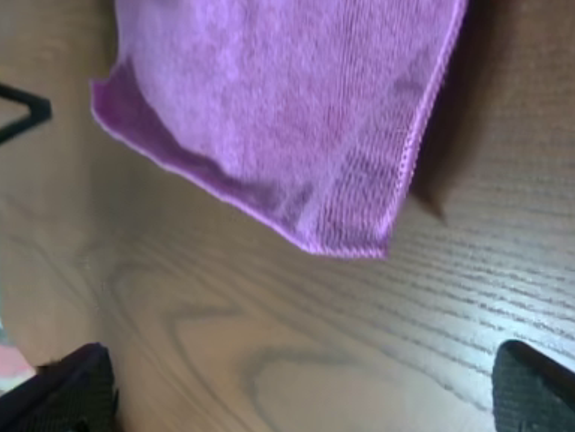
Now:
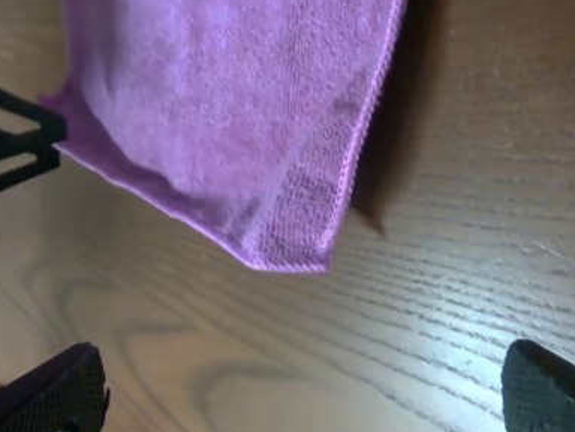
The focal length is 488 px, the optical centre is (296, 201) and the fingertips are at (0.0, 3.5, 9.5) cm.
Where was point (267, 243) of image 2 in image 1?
[324, 227]
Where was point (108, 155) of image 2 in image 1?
[160, 140]
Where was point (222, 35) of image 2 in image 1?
[276, 17]
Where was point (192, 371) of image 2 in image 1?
[240, 355]
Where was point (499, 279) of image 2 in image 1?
[570, 269]
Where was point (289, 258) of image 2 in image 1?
[346, 242]
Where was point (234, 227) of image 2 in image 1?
[288, 211]
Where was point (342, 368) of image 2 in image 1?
[396, 356]
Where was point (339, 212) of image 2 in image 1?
[399, 196]
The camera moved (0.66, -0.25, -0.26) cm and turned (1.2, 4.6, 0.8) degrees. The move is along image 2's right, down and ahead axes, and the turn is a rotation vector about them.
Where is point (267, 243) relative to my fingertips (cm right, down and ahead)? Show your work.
In image 1: (324, 227)
Lens distortion: small
Without the rotation = (324, 227) rotated by (-1.2, -4.6, -0.8) degrees = (285, 237)
Parallax in x = 285 - 267 = 18 px
Pixels from centre = 285 - 296 = -11 px
Depth = (focal length * move right - pixels from centre * move ahead) / parallax = (488 * 0.66 - (-11) * (-0.26)) / 18 = (322.08 - 2.86) / 18 = 319.22 / 18 = 17.7 cm
Right of the camera = (x - centre x) * depth / focal length = (267 - 296) * 17.7 / 488 = -1.1 cm
Down from the camera = (y - centre y) * depth / focal length = (243 - 201) * 17.7 / 488 = 1.5 cm
From the fingertips = (right, down, depth) - fingertips = (-1.1, 1.5, 17.7) - (0.0, 3.5, 9.5) = (-1.1, -2.0, 8.2) cm
Would the fingertips close on that exact spot? no
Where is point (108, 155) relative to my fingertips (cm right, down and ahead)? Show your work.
In image 1: (160, 140)
Lens distortion: small
Without the rotation = (160, 140) rotated by (-1.2, -4.6, -0.8) degrees = (116, 151)
Parallax in x = 116 - 108 = 8 px, too small to triangulate
Depth by eye: about 31.8 cm
Right of the camera = (x - centre x) * depth / focal length = (108 - 296) * 31.8 / 488 = -12.3 cm
Down from the camera = (y - centre y) * depth / focal length = (155 - 201) * 31.8 / 488 = -3.0 cm
From the fingertips = (right, down, depth) - fingertips = (-12.3, -3.0, 31.8) - (0.0, 3.5, 9.5) = (-12.3, -6.5, 22.3) cm
Would the fingertips close on that exact spot? no
